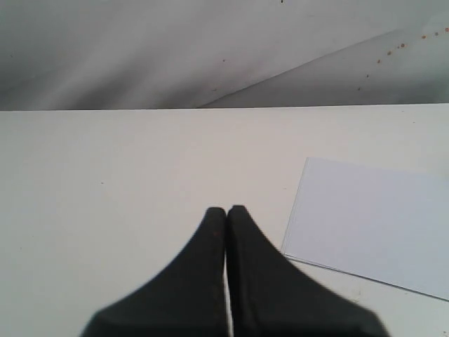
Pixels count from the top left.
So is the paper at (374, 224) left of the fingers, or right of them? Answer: Right.
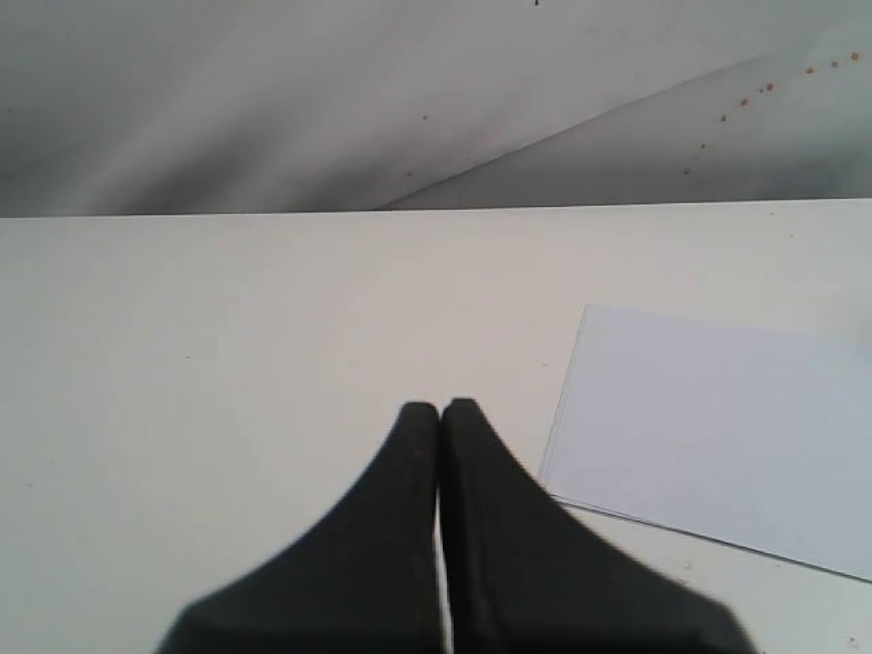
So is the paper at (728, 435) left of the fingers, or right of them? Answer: Right.
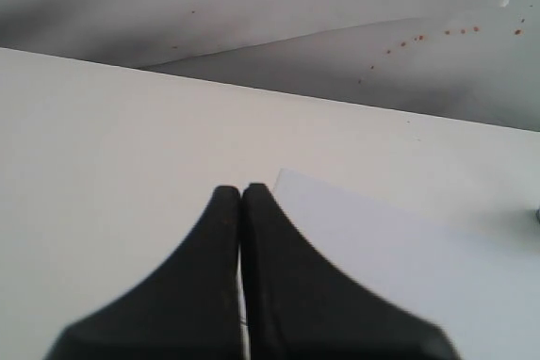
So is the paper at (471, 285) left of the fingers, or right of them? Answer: Right.
